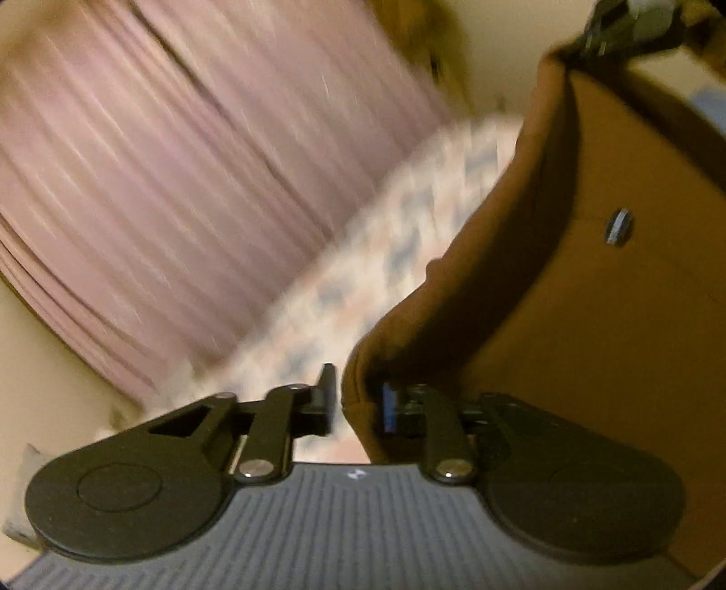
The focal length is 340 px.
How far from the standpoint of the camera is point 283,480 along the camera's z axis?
5.8 cm

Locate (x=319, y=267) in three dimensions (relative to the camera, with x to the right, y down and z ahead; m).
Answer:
(-0.138, -0.097, 1.204)

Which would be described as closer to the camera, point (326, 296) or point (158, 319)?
point (326, 296)

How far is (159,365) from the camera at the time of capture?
1563 mm

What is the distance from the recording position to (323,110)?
1.53 meters

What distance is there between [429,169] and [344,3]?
119.2 centimetres

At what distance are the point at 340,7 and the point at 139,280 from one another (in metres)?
1.78

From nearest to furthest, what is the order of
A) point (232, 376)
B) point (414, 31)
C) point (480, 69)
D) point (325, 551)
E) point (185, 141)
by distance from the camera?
1. point (325, 551)
2. point (232, 376)
3. point (185, 141)
4. point (414, 31)
5. point (480, 69)

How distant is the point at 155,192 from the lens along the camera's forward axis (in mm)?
1269

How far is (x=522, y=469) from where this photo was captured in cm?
5.6

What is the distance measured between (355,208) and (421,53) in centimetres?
109.8

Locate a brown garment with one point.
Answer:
[590, 295]

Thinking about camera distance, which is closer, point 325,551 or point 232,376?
point 325,551

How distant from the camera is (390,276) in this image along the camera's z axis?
37.05 inches

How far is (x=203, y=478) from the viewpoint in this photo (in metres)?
0.05

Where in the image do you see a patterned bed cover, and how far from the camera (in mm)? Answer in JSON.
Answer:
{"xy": [363, 272], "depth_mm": 1035}

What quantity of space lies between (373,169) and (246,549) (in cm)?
189.2

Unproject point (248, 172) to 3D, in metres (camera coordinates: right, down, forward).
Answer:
(-0.515, -0.574, 1.459)

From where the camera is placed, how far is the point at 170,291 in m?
1.49
